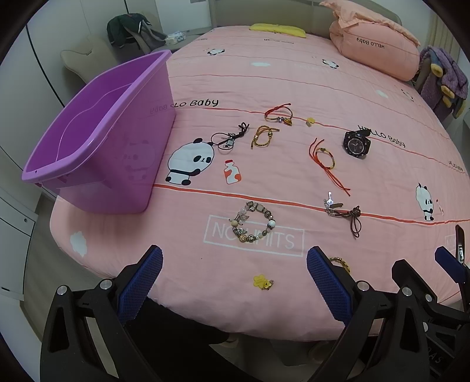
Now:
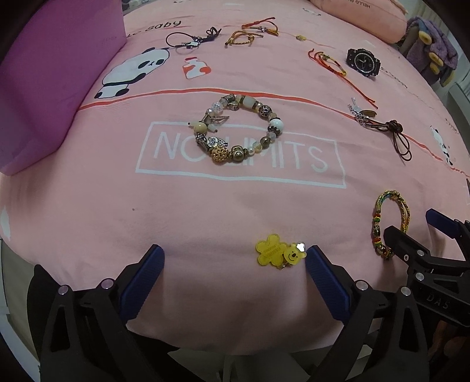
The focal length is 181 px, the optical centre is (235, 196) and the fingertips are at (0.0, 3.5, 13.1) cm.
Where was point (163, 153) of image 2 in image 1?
[216, 234]
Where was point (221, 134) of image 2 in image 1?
[244, 226]
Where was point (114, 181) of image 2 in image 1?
[191, 244]
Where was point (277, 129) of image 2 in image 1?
[271, 226]
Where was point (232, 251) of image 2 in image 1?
[243, 279]
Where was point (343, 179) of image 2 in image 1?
[302, 252]
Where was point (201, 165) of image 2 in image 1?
[234, 242]
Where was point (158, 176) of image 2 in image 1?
[214, 245]
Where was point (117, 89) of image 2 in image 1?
[181, 178]
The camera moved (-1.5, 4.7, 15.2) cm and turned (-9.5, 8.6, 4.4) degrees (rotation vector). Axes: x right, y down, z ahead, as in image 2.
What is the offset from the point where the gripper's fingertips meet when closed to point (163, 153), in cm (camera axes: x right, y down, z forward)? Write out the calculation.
In image 1: (216, 234)
Lens distortion: too large to triangulate
Estimated depth ≈ 11.9 cm
Right of the camera ≈ -5.2 cm
Down from the camera ≈ -3.1 cm
From the fingertips = (right, down, depth) − fingertips = (-5.2, -3.1, 11.9) − (0.0, 3.5, 13.1) = (-5.2, -6.6, -1.2) cm
Between the fingers? no
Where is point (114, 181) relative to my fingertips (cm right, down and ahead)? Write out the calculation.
In image 1: (191, 244)
Lens distortion: too large to triangulate
Estimated depth ≈ 11.1 cm
Right of the camera ≈ -8.9 cm
Down from the camera ≈ -1.1 cm
From the fingertips = (right, down, depth) − fingertips = (-8.9, -1.1, 11.1) − (0.0, 3.5, 13.1) = (-8.9, -4.6, -2.0) cm
Between the fingers? no
